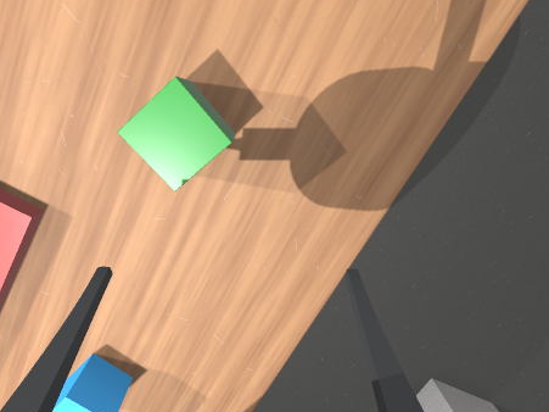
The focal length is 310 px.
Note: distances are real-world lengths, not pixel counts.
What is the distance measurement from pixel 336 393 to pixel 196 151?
4.280ft

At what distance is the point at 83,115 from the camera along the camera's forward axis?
0.606 feet

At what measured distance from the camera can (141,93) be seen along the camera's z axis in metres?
0.18

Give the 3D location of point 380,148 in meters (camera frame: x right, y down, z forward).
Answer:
(0.069, -0.038, 0.206)

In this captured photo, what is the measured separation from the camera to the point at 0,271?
0.20 meters

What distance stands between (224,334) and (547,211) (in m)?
1.18

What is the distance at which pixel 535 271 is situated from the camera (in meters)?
1.08

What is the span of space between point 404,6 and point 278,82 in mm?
83

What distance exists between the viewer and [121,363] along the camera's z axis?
24.7 centimetres

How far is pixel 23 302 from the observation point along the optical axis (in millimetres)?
223

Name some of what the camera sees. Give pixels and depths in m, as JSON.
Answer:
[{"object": "block", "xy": [88, 402], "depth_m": 0.214}, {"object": "cube", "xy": [178, 132], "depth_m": 0.153}]

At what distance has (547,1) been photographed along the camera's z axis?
2.649 feet

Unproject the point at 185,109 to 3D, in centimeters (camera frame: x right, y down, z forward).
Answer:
(-4.4, -4.8, 15.0)

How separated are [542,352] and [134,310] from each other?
154.0 centimetres

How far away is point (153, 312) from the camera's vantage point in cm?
23.4
